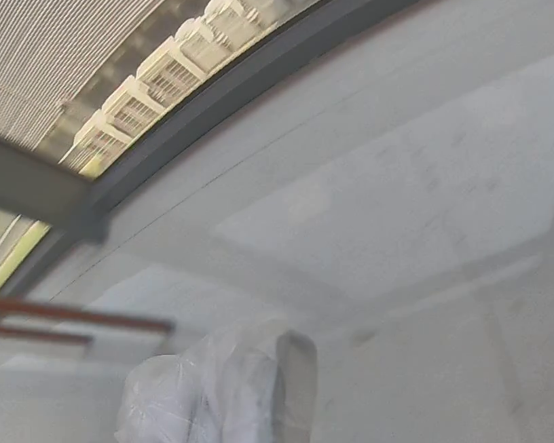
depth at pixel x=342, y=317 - 44.6 centimetres
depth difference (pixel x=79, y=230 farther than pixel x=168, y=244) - 14.1 centimetres
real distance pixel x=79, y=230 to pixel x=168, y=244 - 32.4 centimetres
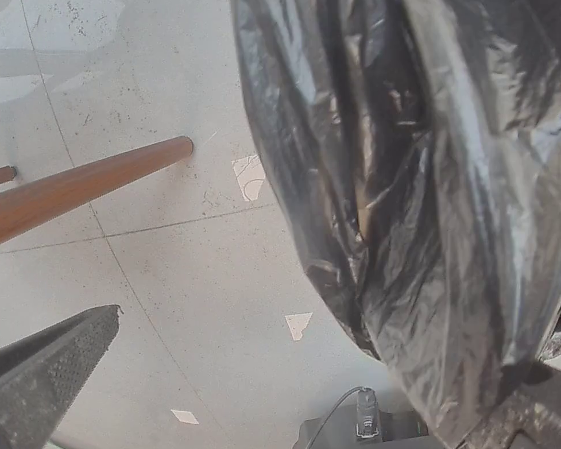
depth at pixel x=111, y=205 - 40.2 centimetres
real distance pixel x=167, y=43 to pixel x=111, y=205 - 24.8 centimetres
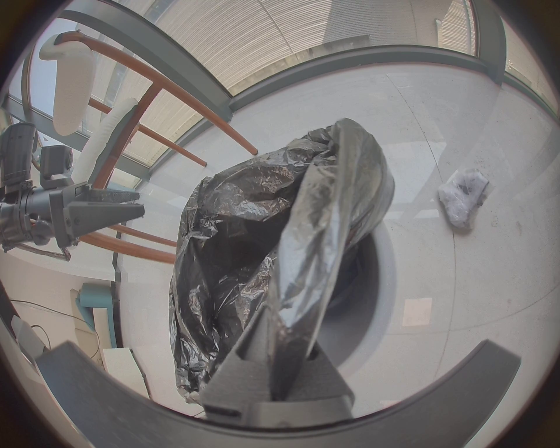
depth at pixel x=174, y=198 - 77.7 centimetres
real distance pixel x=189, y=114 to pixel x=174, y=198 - 58.0 centimetres
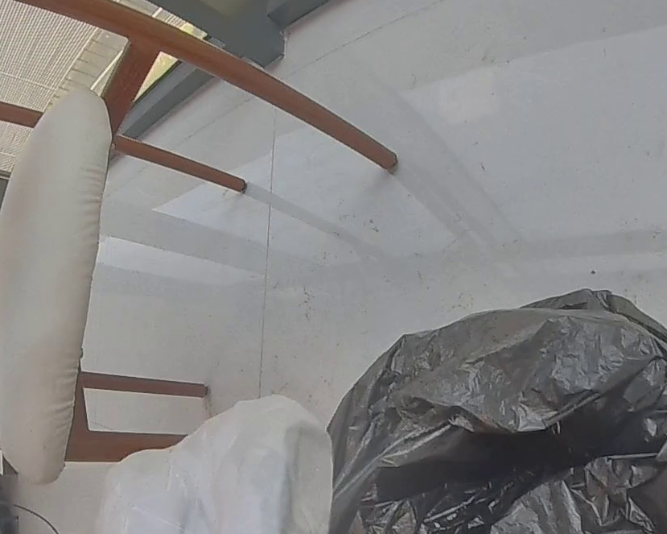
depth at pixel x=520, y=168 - 50.2 centimetres
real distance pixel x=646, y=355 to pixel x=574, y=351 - 3.9 centimetres
